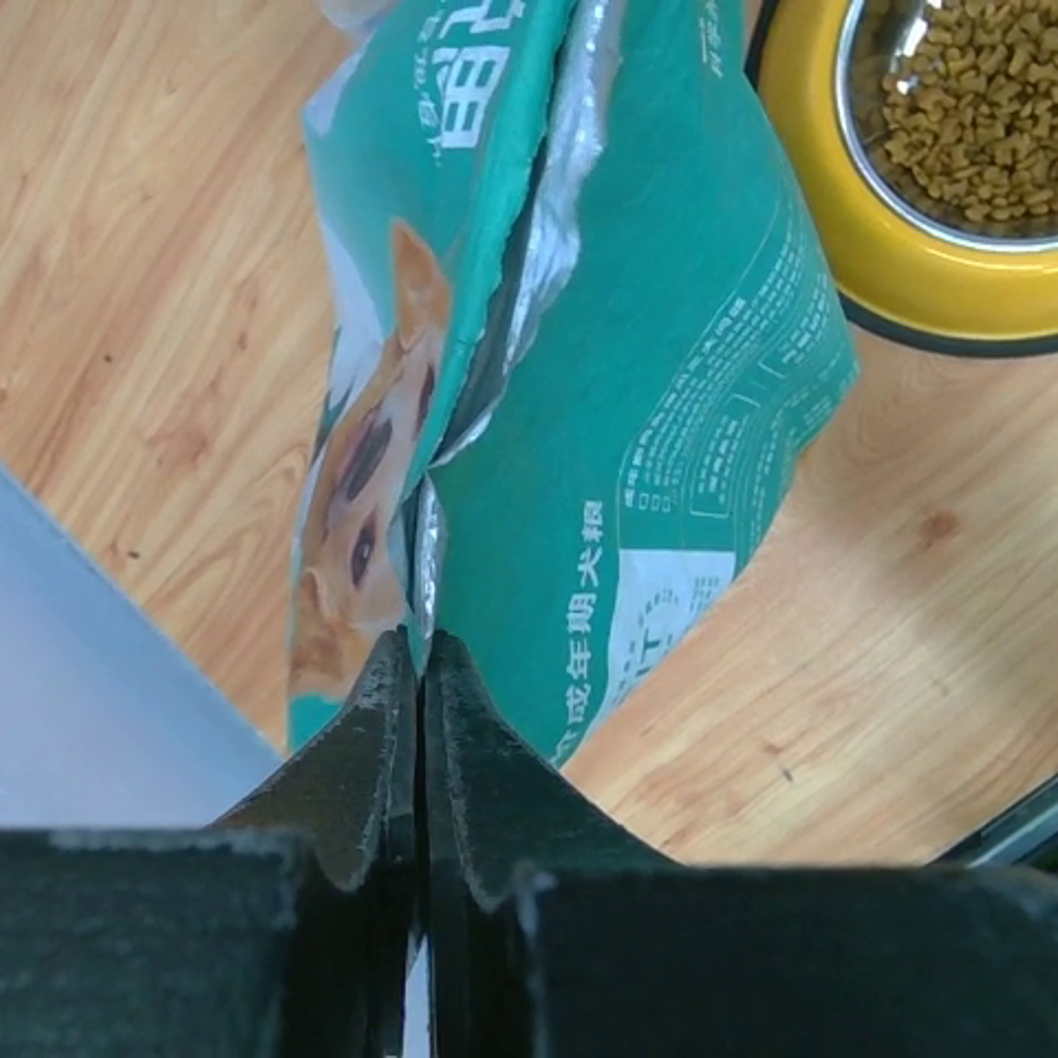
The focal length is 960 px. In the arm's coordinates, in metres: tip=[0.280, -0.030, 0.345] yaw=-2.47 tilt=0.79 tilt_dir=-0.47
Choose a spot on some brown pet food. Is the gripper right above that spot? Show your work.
Brown pet food: at (1028, 98)
Where the gripper would land: (700, 457)
Offset right in the picture ~ 0.116 m
Offset up in the picture ~ 0.146 m
Picture right, in the arm's axes = (cos(yaw), sin(yaw)) = (cos(-2.47), sin(-2.47)) = (-0.783, -0.622)
Picture up, in the arm's axes = (-sin(yaw), cos(yaw)) = (0.622, -0.783)
Move = offset right * picture right + offset up * picture up = 0.116 * (-0.783, -0.622) + 0.146 * (0.622, -0.783) = (0.000, -0.186) m
Target = tip + move = (0.280, -0.030) + (0.000, -0.186) = (0.280, -0.216) m
Length of the move = sqrt(0.000**2 + (-0.186)**2) = 0.186 m
Lined up (within 0.02 m)? 0.186 >= 0.02, so no
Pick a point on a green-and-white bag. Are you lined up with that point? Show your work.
Green-and-white bag: at (591, 364)
Where the gripper would land: (700, 457)
Offset right in the picture ~ 0.013 m (measured parallel to the ground, though from here the point appears left of the landing spot)
Offset up in the picture ~ 0.043 m
Picture right, in the arm's axes = (cos(yaw), sin(yaw)) = (cos(-2.47), sin(-2.47)) = (-0.783, -0.622)
Picture up, in the arm's axes = (-sin(yaw), cos(yaw)) = (0.622, -0.783)
Move = offset right * picture right + offset up * picture up = 0.013 * (-0.783, -0.622) + 0.043 * (0.622, -0.783) = (0.017, -0.042) m
Target = tip + move = (0.280, -0.030) + (0.017, -0.042) = (0.297, -0.072) m
Length of the move = sqrt(0.017**2 + (-0.042)**2) = 0.045 m
Lined up (within 0.02 m)? 0.045 >= 0.02, so no
